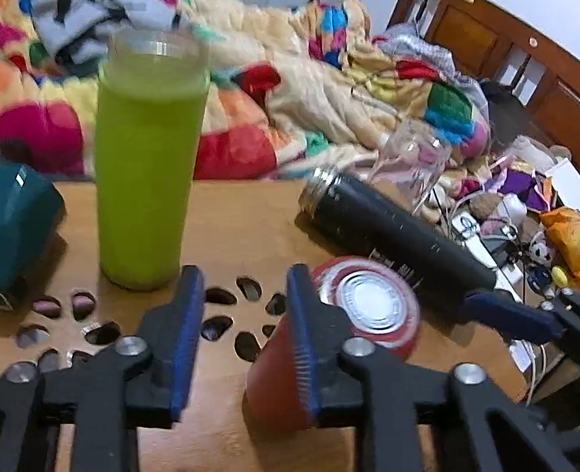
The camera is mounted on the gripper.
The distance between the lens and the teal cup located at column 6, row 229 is 19.2 centimetres.
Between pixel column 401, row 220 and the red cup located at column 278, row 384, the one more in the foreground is the red cup located at column 278, row 384.
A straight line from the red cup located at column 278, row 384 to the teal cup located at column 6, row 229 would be 19.5 centimetres long.
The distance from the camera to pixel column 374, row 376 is 8.3 centimetres.
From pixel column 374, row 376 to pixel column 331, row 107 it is 68.6 centimetres.
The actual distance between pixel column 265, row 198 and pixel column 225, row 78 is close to 36.0 centimetres.
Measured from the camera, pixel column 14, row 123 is 37.4 centimetres away.
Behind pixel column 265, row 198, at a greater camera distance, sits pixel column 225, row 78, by 24.2 centimetres.
